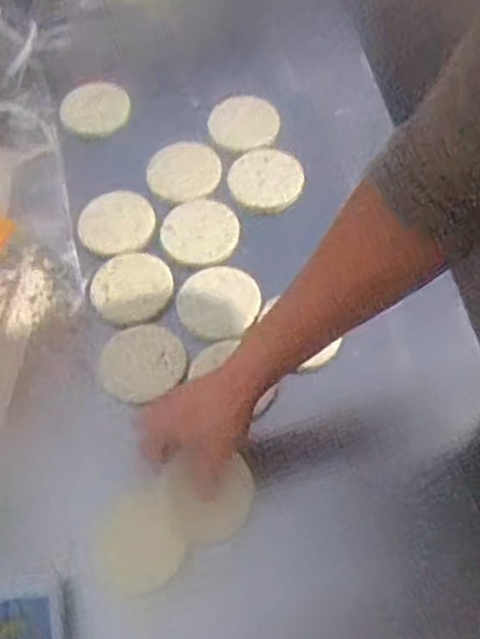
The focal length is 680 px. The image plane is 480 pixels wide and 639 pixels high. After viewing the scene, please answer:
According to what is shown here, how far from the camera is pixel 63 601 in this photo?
0.634m

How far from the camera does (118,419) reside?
75.1 cm

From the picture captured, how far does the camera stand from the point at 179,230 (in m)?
0.851

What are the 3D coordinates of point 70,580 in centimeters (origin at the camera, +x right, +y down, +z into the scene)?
(-16.2, 25.0, 64.9)

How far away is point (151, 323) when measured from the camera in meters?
0.795

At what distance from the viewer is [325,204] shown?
0.886 m

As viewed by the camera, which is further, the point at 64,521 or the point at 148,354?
the point at 148,354

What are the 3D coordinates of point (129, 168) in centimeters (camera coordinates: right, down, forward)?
(-16.8, -22.9, 104.3)

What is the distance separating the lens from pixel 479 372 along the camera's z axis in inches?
32.58

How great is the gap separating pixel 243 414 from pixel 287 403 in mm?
210

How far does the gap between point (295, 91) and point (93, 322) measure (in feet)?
1.643

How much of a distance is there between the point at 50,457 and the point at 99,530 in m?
0.098

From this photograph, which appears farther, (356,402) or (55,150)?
(55,150)

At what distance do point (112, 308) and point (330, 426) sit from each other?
11.70 inches

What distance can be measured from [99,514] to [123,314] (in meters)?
0.232

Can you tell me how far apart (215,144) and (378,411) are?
412 mm

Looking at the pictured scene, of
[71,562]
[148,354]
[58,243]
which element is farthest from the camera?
[58,243]

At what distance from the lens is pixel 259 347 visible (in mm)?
574

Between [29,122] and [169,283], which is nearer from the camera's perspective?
[169,283]

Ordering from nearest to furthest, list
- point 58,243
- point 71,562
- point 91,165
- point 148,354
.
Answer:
point 71,562
point 148,354
point 58,243
point 91,165

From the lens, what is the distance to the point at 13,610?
0.595m

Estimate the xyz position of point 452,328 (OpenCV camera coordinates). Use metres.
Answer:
(0.256, 0.011, 0.811)

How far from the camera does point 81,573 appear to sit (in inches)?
25.80
